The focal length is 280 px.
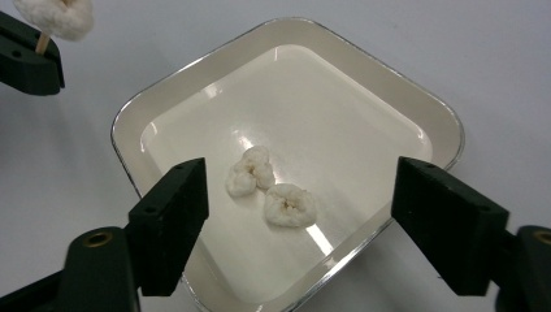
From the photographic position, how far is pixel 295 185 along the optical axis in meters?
0.15

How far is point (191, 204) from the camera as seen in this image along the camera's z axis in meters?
0.08

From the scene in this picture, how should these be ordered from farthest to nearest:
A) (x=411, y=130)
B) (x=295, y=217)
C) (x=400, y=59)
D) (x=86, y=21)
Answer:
(x=400, y=59)
(x=411, y=130)
(x=295, y=217)
(x=86, y=21)

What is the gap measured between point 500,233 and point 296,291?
75mm

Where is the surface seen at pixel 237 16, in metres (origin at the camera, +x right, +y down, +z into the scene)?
(-0.032, -0.119, 0.241)

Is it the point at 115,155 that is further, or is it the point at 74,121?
the point at 74,121

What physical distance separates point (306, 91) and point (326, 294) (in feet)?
0.39

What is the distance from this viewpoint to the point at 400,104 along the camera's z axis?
0.532 ft

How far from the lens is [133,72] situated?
0.22 metres

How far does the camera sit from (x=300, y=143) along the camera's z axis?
16.1 centimetres

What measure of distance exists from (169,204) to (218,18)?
0.716ft

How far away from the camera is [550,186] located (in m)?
0.14

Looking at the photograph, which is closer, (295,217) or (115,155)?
(295,217)

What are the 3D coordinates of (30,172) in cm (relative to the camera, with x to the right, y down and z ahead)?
(-15.4, 1.0, 17.6)

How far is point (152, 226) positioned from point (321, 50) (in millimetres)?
170

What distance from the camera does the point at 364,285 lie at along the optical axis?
0.12 meters

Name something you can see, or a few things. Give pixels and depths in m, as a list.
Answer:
- shallow square white tray [363, 78]: 0.176 m

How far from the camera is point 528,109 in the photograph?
6.23 inches
